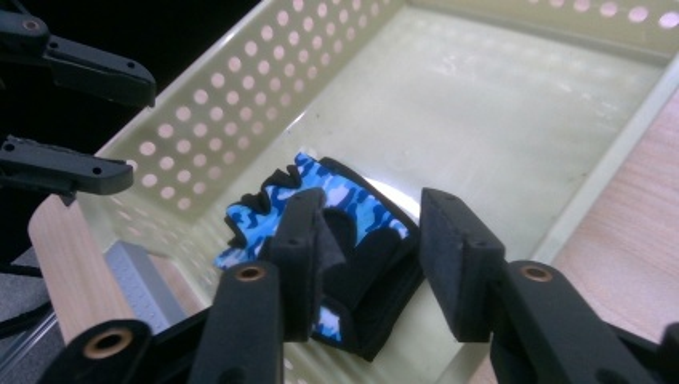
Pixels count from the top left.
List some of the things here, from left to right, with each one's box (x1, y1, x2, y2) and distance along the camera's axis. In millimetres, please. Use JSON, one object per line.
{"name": "beige plastic basket", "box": [78, 0, 679, 382], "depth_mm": 218}
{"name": "blue camouflage glove", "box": [215, 154, 423, 360], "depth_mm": 163}

